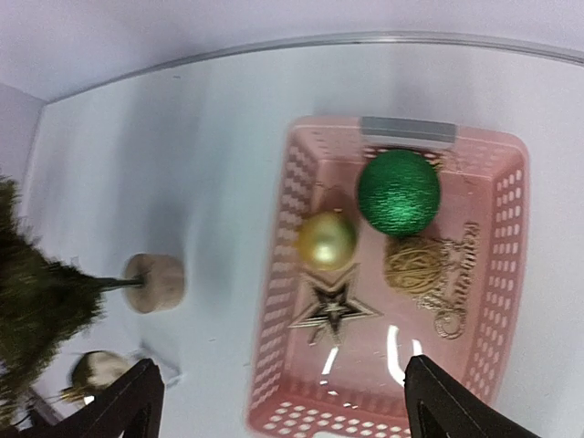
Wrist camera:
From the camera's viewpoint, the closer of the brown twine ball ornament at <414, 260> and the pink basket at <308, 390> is the brown twine ball ornament.
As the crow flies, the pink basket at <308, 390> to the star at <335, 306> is 10 cm.
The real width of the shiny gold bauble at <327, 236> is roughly 6 cm.
